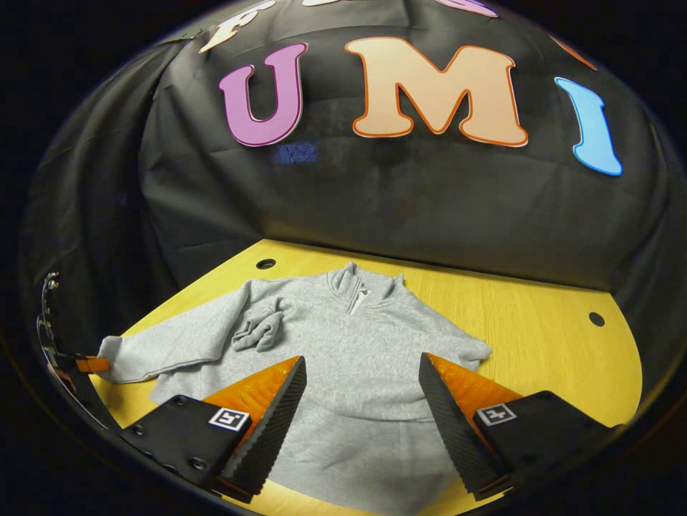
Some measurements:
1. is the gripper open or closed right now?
open
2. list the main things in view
grey sweatshirt, yellow table, black cloth backdrop, colored letters, gripper fingers
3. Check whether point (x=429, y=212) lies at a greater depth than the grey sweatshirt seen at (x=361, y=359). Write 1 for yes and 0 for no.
1
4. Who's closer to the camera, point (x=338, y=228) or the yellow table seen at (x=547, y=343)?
The yellow table seen at (x=547, y=343)
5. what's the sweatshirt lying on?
a yellow wood-look table
